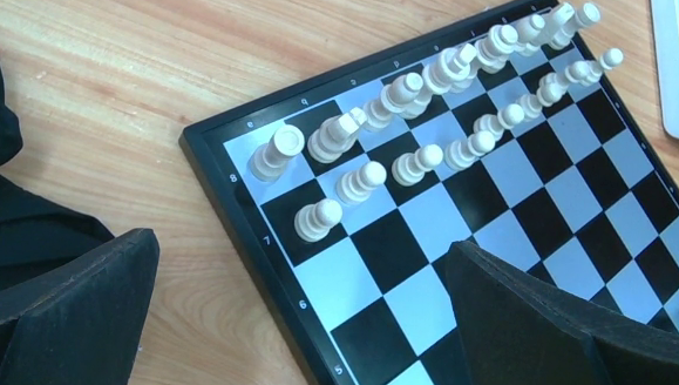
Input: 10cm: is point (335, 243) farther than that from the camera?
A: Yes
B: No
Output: A
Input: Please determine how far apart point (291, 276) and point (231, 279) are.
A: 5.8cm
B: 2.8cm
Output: B
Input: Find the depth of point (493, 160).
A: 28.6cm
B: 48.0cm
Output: A
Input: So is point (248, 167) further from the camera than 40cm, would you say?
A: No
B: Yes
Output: A
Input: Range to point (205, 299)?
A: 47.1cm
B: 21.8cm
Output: B
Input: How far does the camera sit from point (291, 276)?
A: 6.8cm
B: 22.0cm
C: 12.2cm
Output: B
